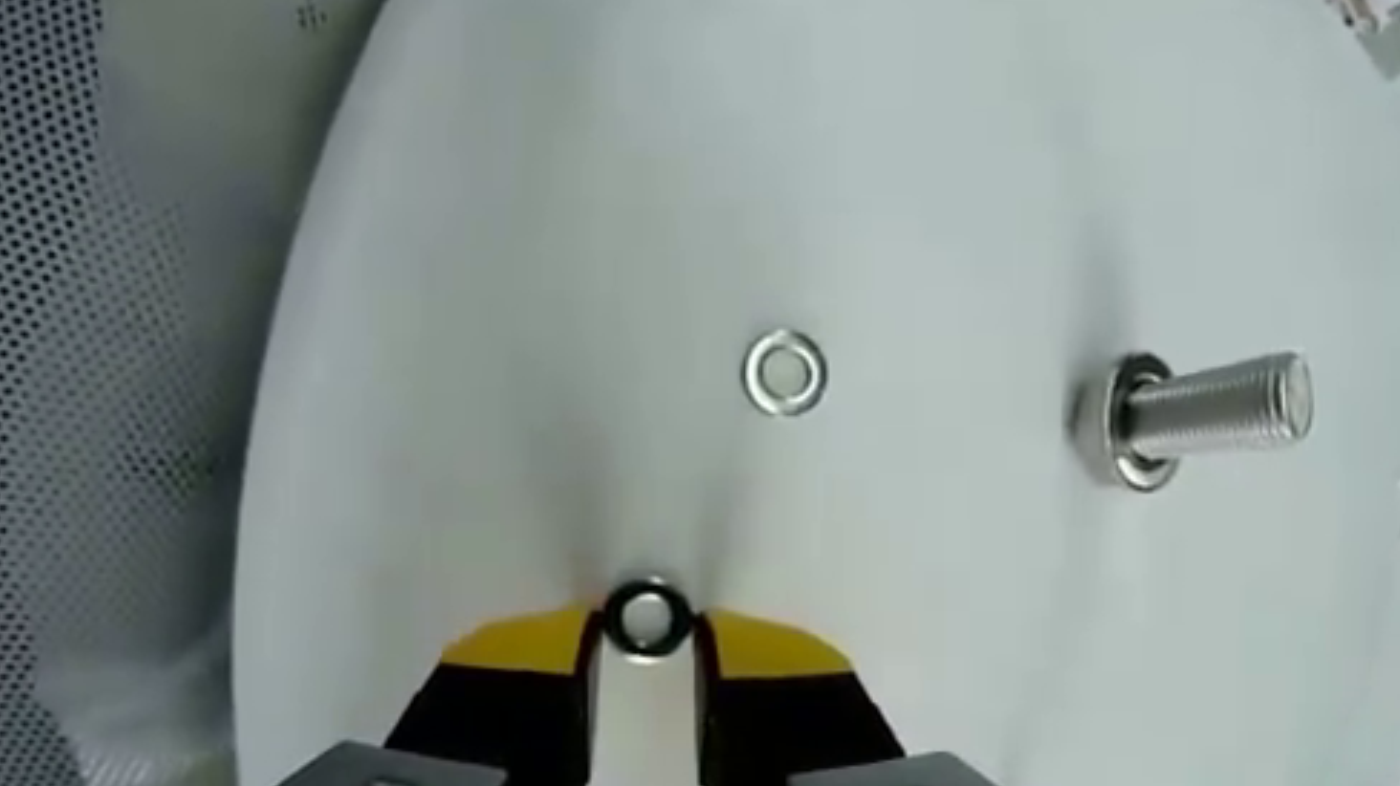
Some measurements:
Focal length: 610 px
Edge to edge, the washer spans 19 millimeters.
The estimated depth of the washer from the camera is 132 millimeters.
